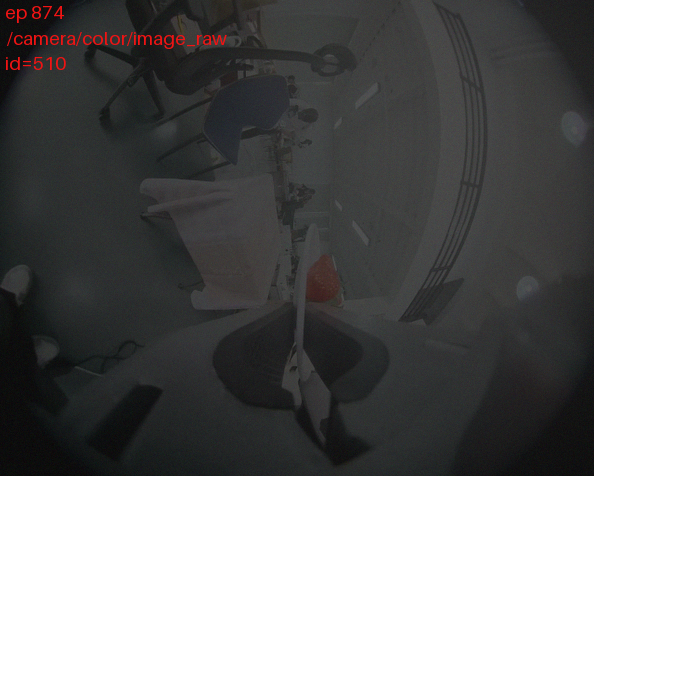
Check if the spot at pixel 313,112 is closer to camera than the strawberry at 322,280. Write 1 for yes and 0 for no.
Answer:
0
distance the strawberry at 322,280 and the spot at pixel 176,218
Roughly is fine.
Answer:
662 mm
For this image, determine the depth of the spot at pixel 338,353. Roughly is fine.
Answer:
64 mm
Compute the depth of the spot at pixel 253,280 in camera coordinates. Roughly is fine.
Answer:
616 mm
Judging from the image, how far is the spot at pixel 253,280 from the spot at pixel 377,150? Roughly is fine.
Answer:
3637 mm
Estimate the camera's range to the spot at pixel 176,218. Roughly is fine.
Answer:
487 mm
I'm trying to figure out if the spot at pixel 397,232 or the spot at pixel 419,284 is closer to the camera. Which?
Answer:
The spot at pixel 419,284
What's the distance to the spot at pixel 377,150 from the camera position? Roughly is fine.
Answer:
2692 mm
